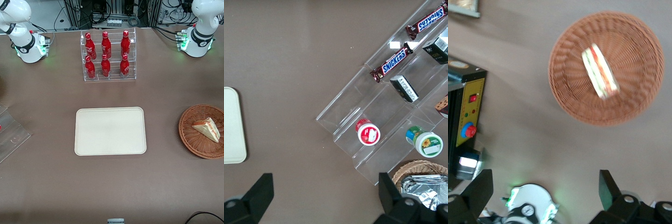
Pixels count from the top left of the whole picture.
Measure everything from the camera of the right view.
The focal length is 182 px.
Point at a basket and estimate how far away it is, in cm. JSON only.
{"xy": [634, 100], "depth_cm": 50.7}
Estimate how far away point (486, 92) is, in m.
0.631
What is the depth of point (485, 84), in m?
0.622
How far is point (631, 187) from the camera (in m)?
0.635
